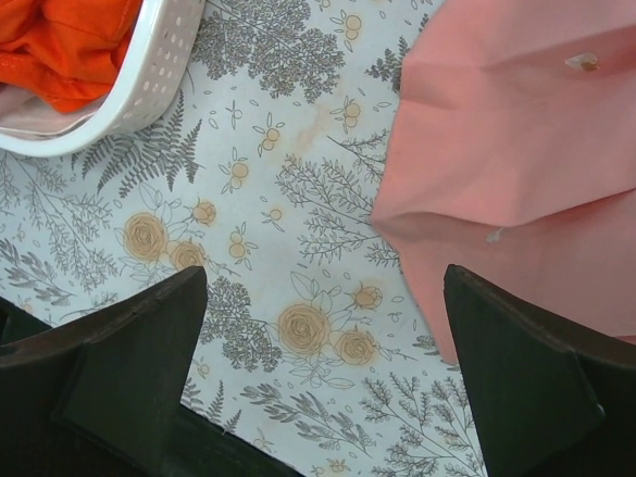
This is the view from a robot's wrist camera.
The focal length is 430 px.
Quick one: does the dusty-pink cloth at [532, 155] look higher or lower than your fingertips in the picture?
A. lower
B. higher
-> B
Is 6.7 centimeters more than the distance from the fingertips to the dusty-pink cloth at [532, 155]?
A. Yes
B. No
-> B
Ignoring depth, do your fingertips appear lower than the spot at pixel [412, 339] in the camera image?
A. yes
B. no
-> B
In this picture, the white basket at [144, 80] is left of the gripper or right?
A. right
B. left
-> B
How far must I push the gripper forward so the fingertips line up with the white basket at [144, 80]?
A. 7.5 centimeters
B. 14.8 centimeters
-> B
